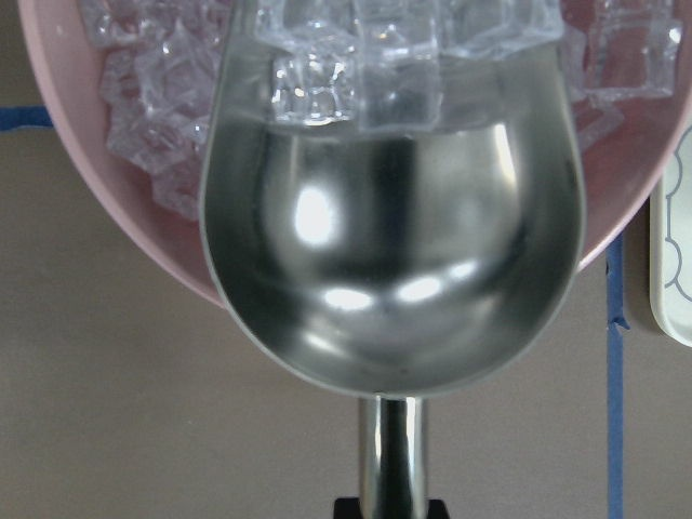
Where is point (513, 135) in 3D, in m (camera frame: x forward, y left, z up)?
(0.137, -0.045, 0.034)

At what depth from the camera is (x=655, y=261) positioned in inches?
10.69

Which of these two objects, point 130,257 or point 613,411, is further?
point 613,411

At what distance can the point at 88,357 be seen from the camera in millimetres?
233

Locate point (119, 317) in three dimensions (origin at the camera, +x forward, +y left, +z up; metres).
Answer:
(0.233, 0.106, -0.028)

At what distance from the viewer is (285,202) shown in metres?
0.13

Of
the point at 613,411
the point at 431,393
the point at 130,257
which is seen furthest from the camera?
the point at 613,411

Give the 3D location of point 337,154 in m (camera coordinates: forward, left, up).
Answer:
(0.137, 0.003, 0.028)

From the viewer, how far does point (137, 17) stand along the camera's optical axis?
0.518ft

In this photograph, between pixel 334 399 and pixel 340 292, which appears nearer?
pixel 340 292

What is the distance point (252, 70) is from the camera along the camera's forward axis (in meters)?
0.13

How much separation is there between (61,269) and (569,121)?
21.4 centimetres

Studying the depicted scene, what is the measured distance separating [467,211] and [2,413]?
0.23m

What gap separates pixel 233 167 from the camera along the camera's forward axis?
0.430 feet

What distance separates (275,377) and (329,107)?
0.509 feet

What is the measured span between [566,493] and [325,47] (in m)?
0.28

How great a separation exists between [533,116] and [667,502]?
0.29 m

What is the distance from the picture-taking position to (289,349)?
125mm

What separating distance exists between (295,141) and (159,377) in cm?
15.7

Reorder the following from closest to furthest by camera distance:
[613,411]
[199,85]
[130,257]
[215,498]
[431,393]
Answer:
1. [431,393]
2. [199,85]
3. [130,257]
4. [215,498]
5. [613,411]

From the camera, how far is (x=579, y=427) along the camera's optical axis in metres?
0.29

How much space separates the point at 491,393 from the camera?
27.4 centimetres

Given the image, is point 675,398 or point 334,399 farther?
point 675,398
